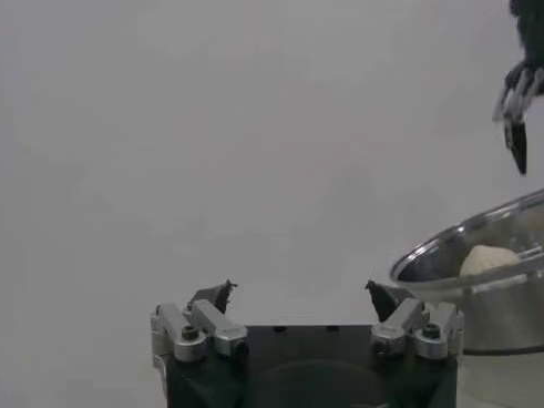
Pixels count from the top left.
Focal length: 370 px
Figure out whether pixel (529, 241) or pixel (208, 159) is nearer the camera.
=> Pixel (529, 241)
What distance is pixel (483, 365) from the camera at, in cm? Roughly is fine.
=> Roughly 32 cm
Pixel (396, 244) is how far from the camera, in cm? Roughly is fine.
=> Roughly 67 cm
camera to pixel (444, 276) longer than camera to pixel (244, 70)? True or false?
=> False
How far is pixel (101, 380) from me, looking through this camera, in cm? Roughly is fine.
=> Roughly 62 cm
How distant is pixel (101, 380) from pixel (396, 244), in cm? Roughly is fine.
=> Roughly 57 cm
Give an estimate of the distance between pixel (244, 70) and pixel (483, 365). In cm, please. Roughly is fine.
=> Roughly 57 cm
